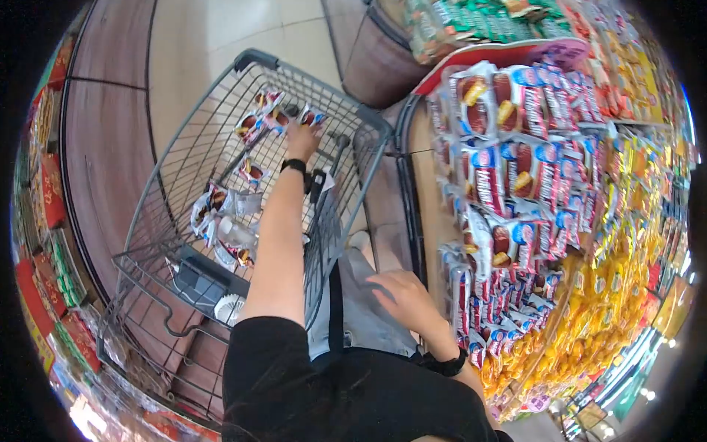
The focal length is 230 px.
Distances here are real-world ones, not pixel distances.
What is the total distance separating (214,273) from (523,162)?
61.1 centimetres

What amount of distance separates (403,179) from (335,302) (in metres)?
0.319

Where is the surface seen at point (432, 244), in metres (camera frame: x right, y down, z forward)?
(0.174, 0.053, 0.484)

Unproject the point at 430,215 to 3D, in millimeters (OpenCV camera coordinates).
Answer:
(162, -11, 464)

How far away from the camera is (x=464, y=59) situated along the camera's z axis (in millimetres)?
226

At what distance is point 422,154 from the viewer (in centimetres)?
41.7

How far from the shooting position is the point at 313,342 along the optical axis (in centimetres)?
43.0

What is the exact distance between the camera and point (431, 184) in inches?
17.22

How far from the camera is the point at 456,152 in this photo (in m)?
0.296

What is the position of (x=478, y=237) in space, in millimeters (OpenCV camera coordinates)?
(156, 21, 253)

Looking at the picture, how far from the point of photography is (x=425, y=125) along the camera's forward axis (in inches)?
15.55

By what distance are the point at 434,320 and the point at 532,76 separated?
0.357 metres

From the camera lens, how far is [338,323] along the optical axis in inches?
17.87

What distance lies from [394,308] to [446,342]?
0.106 meters

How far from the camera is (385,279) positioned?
34.3cm

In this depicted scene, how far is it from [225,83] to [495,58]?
0.510m

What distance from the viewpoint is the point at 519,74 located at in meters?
0.162

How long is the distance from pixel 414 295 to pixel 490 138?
0.242 metres
